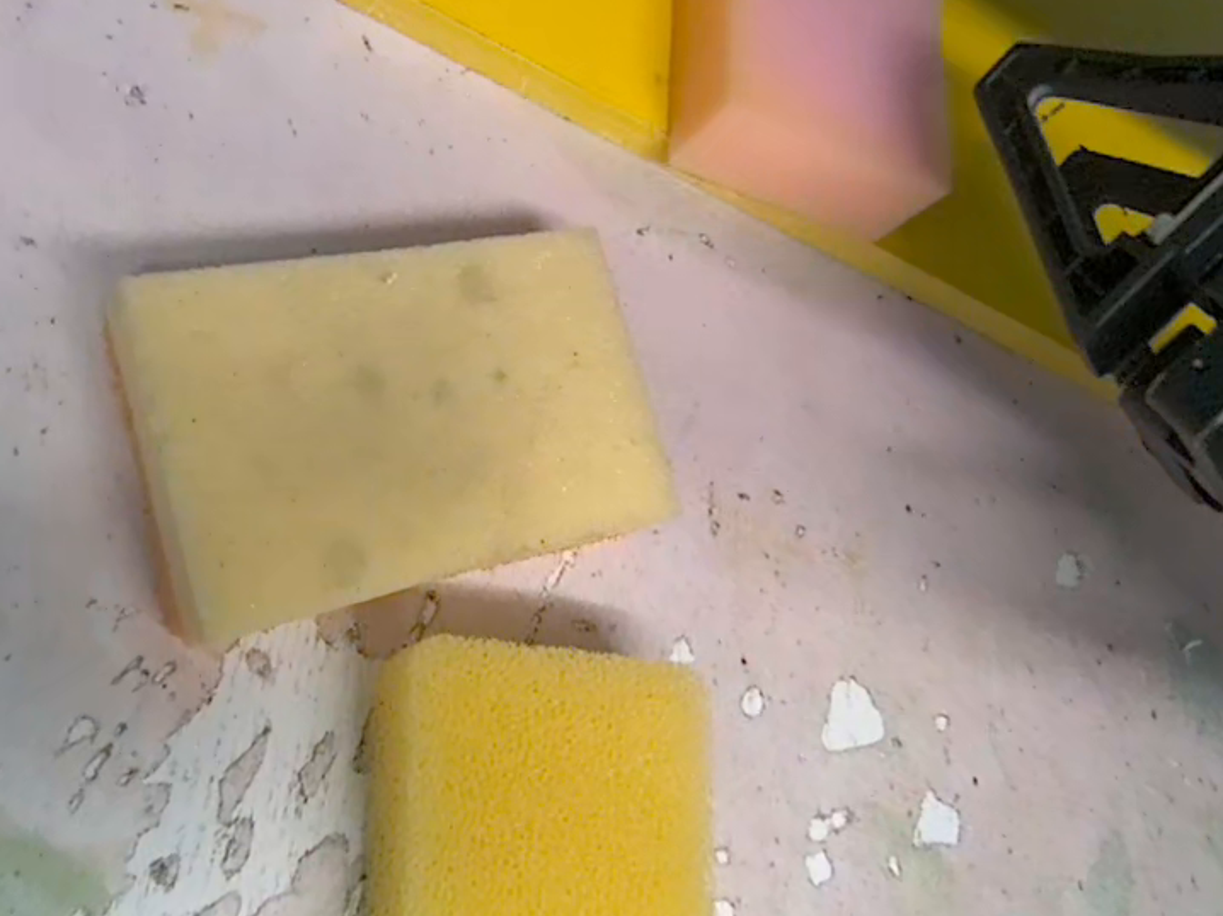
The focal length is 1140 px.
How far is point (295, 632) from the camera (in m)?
0.244
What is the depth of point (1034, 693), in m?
0.330
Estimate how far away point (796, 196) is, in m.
0.317
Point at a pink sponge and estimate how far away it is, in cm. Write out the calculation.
Location: (801, 4)
Edges: (672, 7), (944, 18)
Size in the image = √((944 − 672)² + (18 − 7)²) = 272 px
True size ≈ 7.7 cm
Distance from the camera = focal length × true size ÷ size in the image = 1140 × 7.7 ÷ 272 = 32.3 cm
